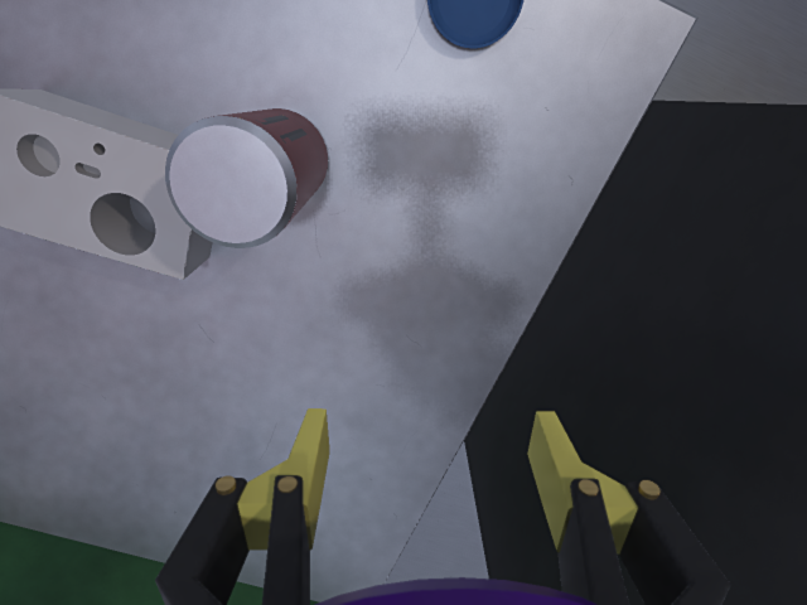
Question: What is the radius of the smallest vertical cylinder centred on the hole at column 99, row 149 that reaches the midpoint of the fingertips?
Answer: 20.7 cm

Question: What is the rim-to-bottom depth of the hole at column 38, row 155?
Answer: 1.5 cm

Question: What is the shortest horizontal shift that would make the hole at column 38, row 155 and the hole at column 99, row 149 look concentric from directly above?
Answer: 3.9 cm

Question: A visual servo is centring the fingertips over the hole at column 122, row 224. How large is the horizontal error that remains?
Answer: 19.4 cm

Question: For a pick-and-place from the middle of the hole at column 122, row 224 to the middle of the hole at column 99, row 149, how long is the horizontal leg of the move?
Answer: 4.8 cm

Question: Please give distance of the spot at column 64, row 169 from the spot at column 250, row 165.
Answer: 15.7 cm

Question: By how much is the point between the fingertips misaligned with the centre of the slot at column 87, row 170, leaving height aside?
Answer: 21.4 cm

